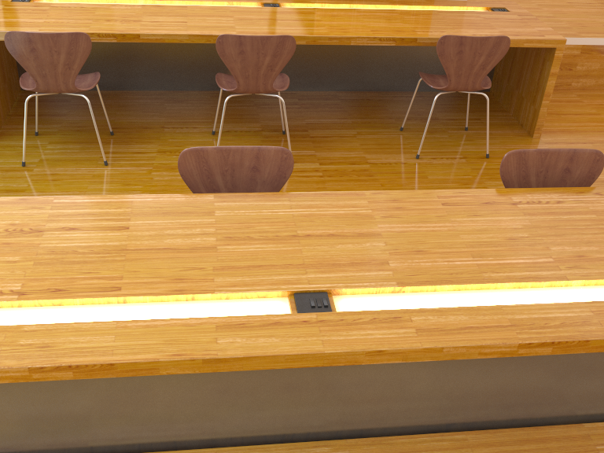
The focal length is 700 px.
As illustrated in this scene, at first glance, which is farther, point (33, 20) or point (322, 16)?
point (322, 16)

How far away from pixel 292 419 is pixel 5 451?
0.71 m

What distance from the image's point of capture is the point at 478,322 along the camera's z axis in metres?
1.79

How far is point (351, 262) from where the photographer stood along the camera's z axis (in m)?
1.97

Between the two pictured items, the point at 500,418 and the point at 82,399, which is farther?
the point at 500,418

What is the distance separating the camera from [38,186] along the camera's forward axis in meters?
3.39

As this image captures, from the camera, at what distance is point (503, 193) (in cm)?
237

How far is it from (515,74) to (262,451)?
3.38 m

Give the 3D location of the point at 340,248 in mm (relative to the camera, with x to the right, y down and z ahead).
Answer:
(113, 65, 2029)

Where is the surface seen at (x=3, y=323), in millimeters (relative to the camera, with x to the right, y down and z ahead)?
(-733, 239, 1707)

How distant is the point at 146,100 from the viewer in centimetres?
435

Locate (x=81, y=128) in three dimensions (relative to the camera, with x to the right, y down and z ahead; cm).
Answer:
(-125, -56, 396)

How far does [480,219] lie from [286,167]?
2.18 feet

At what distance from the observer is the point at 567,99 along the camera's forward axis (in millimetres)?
4775

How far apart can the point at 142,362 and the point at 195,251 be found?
1.48ft

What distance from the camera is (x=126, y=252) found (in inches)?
76.8

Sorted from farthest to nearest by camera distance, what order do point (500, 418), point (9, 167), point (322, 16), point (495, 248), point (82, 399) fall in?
point (322, 16), point (9, 167), point (495, 248), point (500, 418), point (82, 399)

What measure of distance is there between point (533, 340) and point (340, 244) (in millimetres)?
605

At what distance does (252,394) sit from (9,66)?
10.4 ft

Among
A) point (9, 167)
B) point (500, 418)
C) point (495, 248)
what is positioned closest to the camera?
point (500, 418)

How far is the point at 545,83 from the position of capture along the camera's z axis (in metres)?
4.04

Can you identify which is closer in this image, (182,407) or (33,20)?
(182,407)

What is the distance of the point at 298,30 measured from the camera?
3746 millimetres
